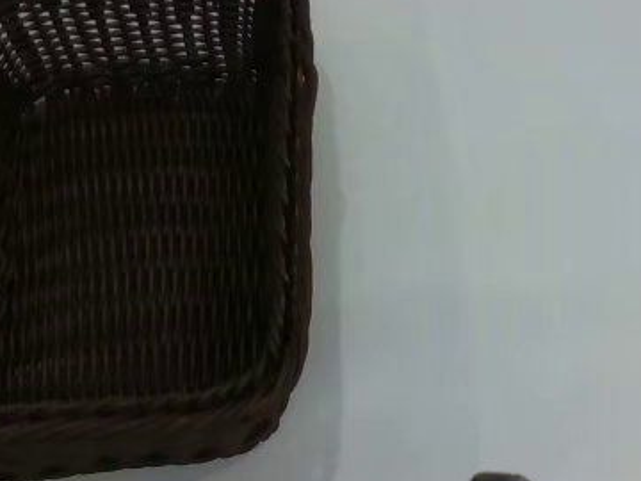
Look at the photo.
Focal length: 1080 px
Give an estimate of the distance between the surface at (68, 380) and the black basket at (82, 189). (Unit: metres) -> 0.118
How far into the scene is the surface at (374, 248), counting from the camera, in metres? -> 0.546
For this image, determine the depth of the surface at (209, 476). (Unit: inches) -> 18.9
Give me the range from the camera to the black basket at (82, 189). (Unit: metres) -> 0.595
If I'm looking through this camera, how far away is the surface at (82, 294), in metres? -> 0.554
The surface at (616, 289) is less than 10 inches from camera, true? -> no
